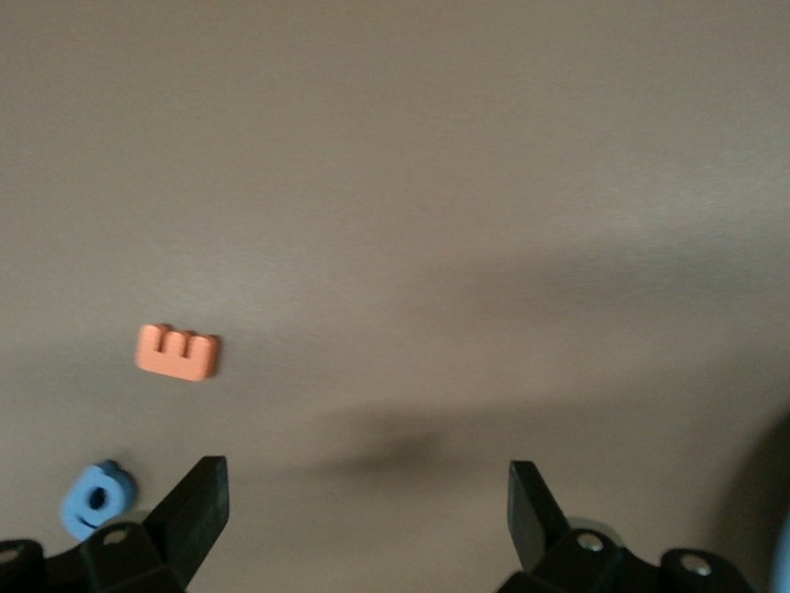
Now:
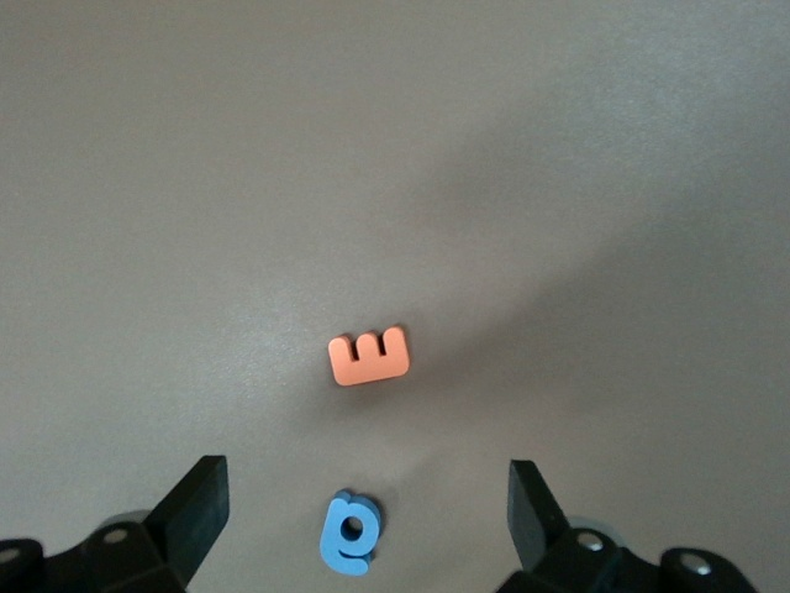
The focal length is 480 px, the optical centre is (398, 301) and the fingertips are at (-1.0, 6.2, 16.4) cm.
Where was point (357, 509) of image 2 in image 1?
[108, 483]
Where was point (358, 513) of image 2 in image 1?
[108, 486]
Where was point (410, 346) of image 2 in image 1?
[216, 361]
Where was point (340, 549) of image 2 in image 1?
[79, 513]
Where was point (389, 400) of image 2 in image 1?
[167, 396]
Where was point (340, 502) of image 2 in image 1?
[96, 469]
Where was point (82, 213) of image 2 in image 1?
out of view
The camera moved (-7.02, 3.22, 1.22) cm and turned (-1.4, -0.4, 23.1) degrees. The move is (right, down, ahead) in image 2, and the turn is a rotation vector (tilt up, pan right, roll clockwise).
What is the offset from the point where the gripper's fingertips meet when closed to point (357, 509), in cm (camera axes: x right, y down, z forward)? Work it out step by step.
In image 1: (108, 483)
Lens distortion: small
With the camera's turn undone = (108, 483) rotated by (1.4, 0.4, -23.1) degrees = (207, 566)
Shift in x = 207 - 357 = -150 px
Pixels from centre = 207 - 398 = -191 px
Depth = (focal length * move right - pixels from centre * move ahead) / shift = (480 * (-7.02) - (-191) * 1.22) / (-150) = (-3369.6 - (-233.02)) / (-150) = -3136.58 / (-150) = 20.9 cm
Right of the camera = (x - centre x) * depth / focal length = (357 - 398) * 20.9 / 480 = -1.8 cm
Down from the camera = (y - centre y) * depth / focal length = (509 - 301) * 20.9 / 480 = 9.1 cm
Offset = (right, down, depth) - fingertips = (-1.8, 9.1, 20.9) - (-1.0, 6.2, 16.4) = (-0.8, 2.9, 4.5) cm
Between the fingers? no
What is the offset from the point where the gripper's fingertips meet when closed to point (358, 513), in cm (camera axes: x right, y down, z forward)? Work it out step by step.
In image 1: (108, 486)
Lens distortion: small
With the camera's turn undone = (108, 486) rotated by (1.4, 0.4, -23.1) degrees = (208, 569)
Shift in x = 208 - 358 = -150 px
Pixels from centre = 208 - 398 = -190 px
Depth = (focal length * move right - pixels from centre * move ahead) / shift = (480 * (-7.02) - (-190) * 1.22) / (-150) = (-3369.6 - (-231.8)) / (-150) = -3137.8 / (-150) = 20.9 cm
Right of the camera = (x - centre x) * depth / focal length = (358 - 398) * 20.9 / 480 = -1.7 cm
Down from the camera = (y - centre y) * depth / focal length = (513 - 301) * 20.9 / 480 = 9.2 cm
Offset = (right, down, depth) - fingertips = (-1.7, 9.2, 20.9) - (-1.0, 6.2, 16.4) = (-0.7, 3.0, 4.5) cm
Between the fingers? no
